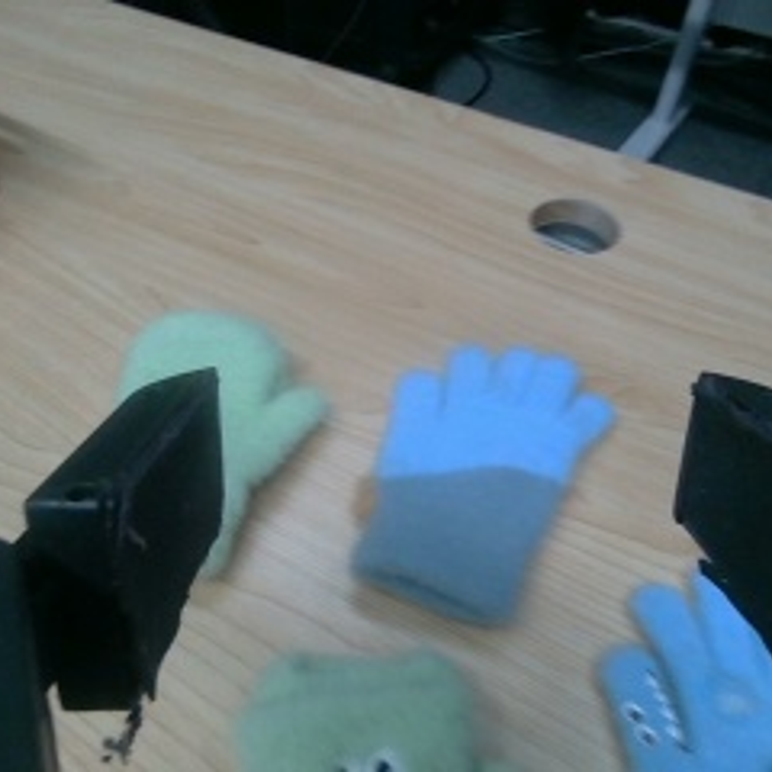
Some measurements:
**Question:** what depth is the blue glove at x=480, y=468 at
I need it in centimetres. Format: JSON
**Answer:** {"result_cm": 26.5}

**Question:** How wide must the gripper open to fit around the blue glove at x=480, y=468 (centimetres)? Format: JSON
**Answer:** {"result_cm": 7.3}

